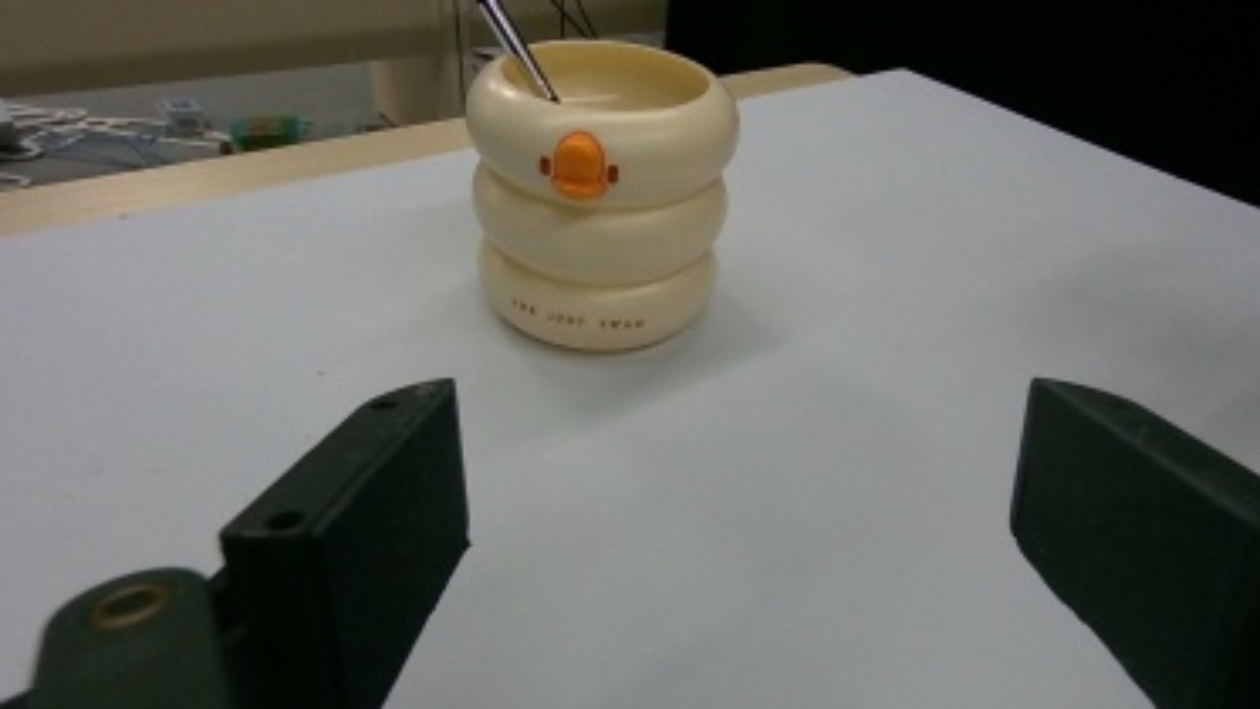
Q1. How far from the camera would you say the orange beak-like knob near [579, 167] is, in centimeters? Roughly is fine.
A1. Around 24 cm.

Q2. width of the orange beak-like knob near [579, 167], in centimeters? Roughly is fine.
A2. Around 2 cm.

